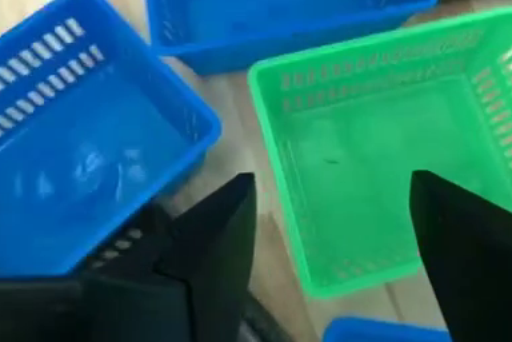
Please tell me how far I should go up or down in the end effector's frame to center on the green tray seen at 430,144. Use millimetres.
down 49 mm
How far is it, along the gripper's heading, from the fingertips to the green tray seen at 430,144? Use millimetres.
141 mm
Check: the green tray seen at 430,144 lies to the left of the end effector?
nope
